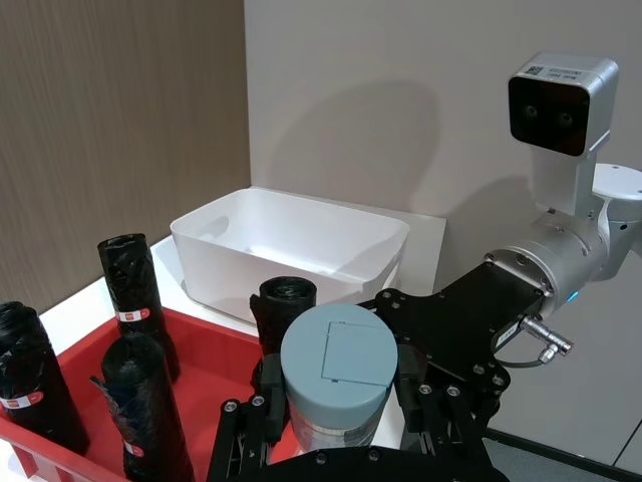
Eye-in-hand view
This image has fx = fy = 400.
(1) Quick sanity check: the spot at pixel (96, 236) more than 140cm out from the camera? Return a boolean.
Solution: false
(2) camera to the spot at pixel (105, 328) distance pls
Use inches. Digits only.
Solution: 16.1
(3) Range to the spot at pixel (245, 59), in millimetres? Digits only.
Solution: 889
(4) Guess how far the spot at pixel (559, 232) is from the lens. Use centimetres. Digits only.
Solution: 26.8
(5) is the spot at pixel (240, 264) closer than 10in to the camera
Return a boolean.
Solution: false
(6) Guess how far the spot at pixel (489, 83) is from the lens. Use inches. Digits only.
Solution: 29.9
